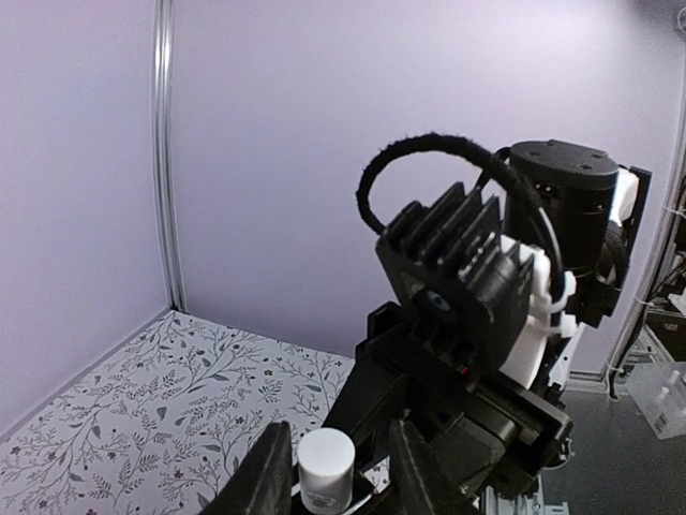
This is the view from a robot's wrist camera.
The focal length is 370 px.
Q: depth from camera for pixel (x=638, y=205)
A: 0.340 metres
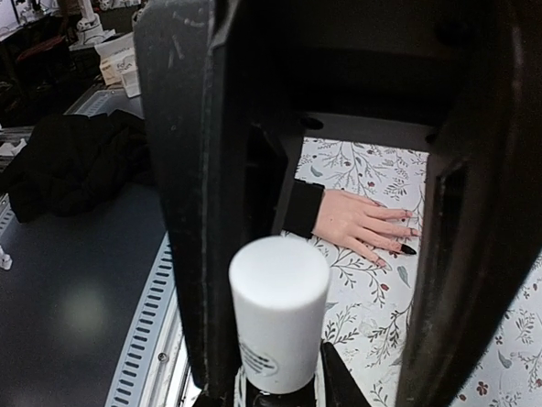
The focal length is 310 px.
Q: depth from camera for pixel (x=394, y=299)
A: 0.345 metres
